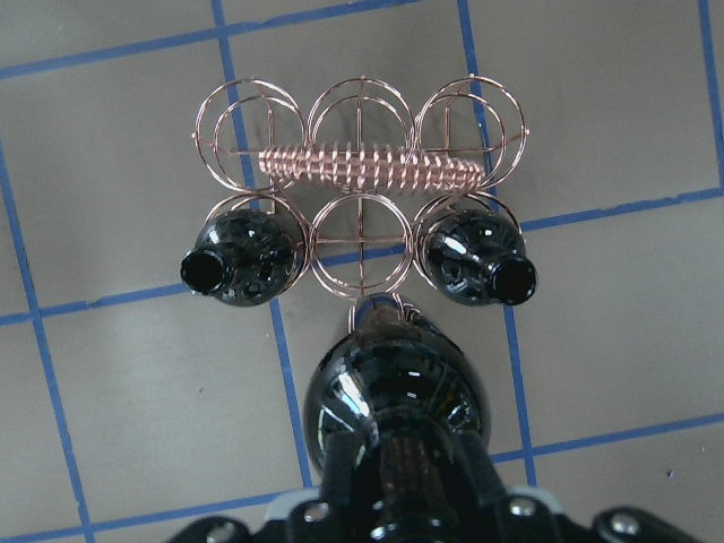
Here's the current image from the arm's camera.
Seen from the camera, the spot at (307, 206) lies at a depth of 53.0 cm.
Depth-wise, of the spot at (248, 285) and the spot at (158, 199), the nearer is the spot at (248, 285).
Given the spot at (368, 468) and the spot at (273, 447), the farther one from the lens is the spot at (273, 447).
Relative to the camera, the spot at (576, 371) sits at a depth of 55.3 cm.
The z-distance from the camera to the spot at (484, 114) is 52.3 cm.
